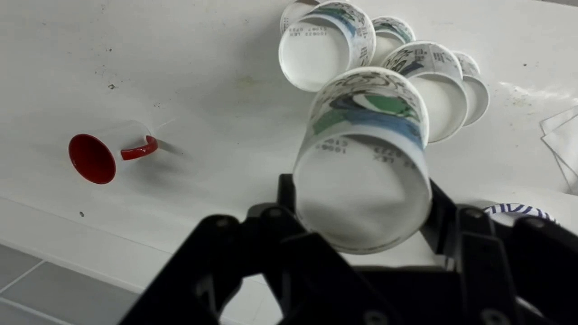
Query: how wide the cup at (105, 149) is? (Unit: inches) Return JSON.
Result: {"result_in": 2.8}
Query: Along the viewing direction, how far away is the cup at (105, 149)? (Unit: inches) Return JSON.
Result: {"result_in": 21.6}
